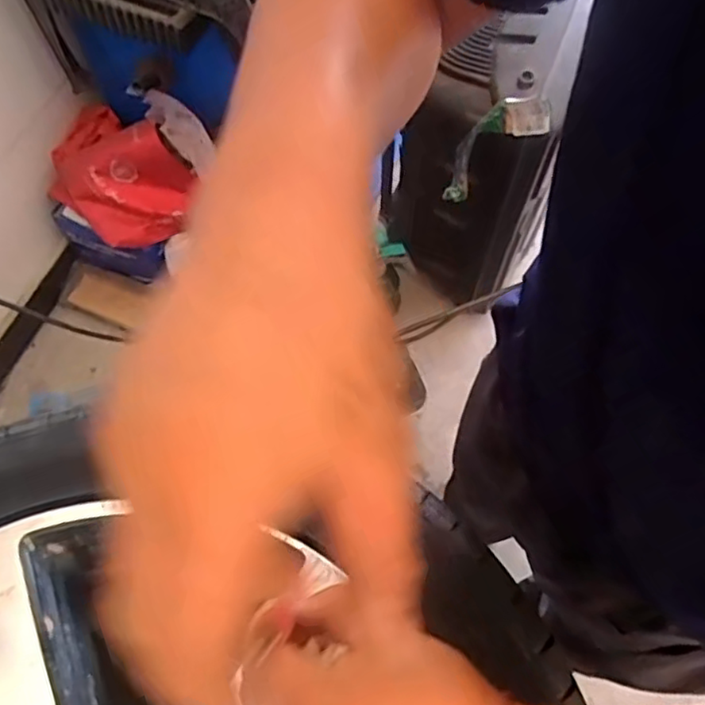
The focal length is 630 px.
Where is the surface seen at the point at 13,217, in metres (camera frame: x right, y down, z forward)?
(-0.760, -0.303, 1.415)

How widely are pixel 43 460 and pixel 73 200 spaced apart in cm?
107.1

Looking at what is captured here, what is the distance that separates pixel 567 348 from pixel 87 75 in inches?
50.16

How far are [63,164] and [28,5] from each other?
33.0 centimetres

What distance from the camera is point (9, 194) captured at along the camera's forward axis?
1.389 m

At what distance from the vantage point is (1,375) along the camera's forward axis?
4.722 ft

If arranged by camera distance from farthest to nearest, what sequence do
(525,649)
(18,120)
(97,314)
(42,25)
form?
(97,314)
(18,120)
(42,25)
(525,649)

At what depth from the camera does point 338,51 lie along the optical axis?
0.881 ft

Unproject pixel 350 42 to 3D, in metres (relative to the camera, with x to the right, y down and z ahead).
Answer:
(-0.001, -0.132, 0.269)

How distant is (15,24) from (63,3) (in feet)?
0.670

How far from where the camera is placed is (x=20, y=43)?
3.898 feet

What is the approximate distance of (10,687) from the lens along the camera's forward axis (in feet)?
1.370

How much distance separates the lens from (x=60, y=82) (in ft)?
4.292

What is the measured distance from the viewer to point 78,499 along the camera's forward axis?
47.3cm

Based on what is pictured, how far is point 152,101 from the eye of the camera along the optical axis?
4.005 ft

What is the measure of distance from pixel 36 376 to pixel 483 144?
1.157m

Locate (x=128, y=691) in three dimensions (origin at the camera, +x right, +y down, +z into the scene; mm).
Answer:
(-222, 335, 624)

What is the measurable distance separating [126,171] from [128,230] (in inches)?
4.89

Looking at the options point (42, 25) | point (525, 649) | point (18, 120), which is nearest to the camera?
point (525, 649)

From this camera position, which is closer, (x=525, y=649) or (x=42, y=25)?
(x=525, y=649)

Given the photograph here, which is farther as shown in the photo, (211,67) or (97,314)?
(97,314)

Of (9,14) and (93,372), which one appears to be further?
(93,372)

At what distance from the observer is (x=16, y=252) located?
144.9cm
